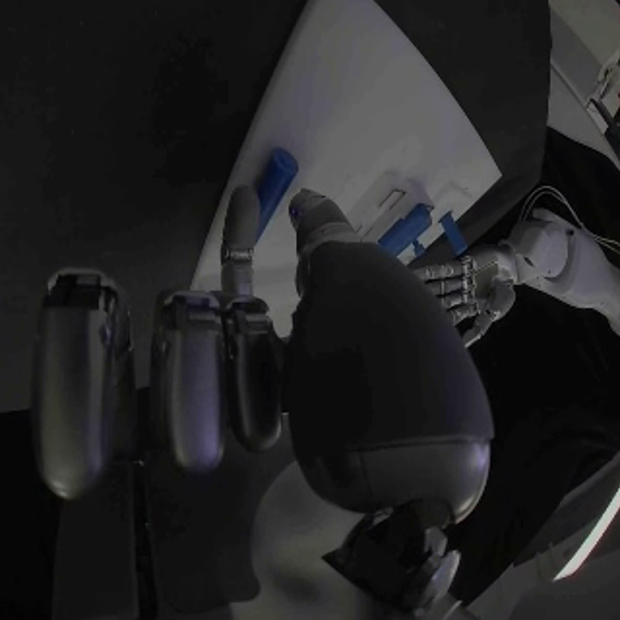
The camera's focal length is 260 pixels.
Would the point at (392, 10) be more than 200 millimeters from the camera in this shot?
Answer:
No.
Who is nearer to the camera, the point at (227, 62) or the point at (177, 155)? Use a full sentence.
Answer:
Weighing the point at (227, 62) against the point at (177, 155) for camera distance, the nearer is the point at (227, 62).
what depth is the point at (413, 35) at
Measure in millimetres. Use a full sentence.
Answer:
The distance between the lens and the point at (413, 35) is 94 millimeters.
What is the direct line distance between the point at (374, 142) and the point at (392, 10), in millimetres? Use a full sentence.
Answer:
In the real scene, the point at (374, 142) and the point at (392, 10) are separated by 69 millimeters, point to point.
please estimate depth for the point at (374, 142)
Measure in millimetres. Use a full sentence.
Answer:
The camera is separated from the point at (374, 142) by 147 millimeters.
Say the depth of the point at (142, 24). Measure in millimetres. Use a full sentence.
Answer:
The camera sees the point at (142, 24) at a depth of 50 millimeters.
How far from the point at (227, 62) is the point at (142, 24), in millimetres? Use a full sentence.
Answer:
Measured in 3D, the distance from the point at (142, 24) to the point at (227, 62) is 34 millimeters.
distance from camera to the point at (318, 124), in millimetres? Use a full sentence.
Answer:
By my estimate, the point at (318, 124) is 118 millimeters from the camera.
